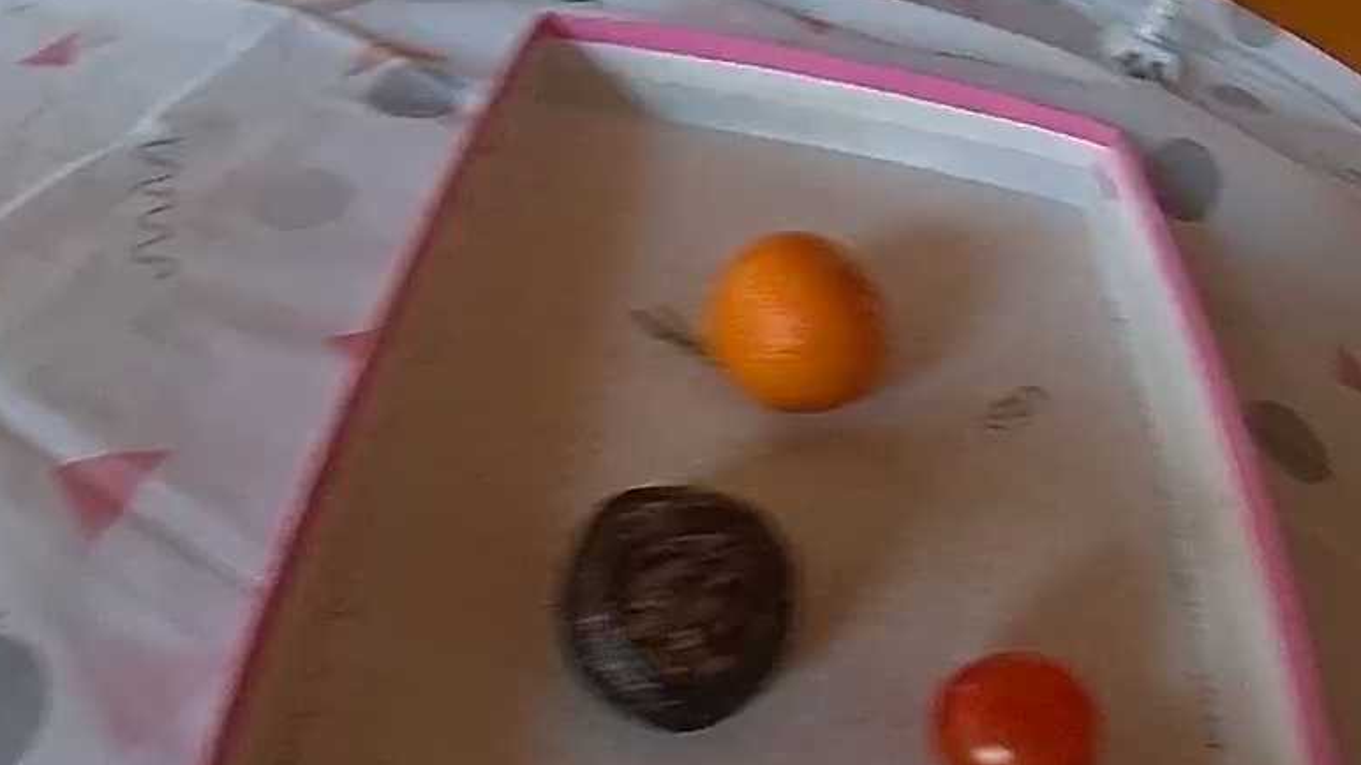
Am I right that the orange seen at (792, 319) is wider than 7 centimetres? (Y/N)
N
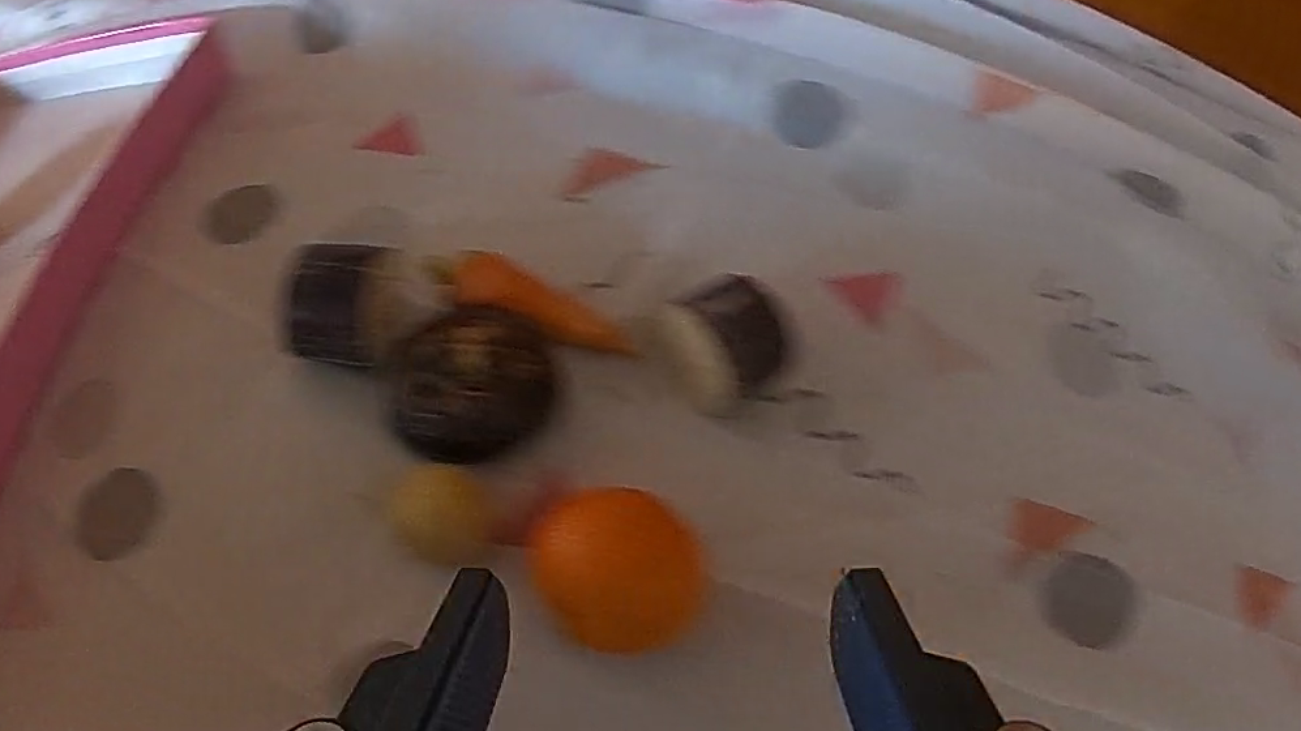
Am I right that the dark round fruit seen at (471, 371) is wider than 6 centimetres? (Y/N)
N
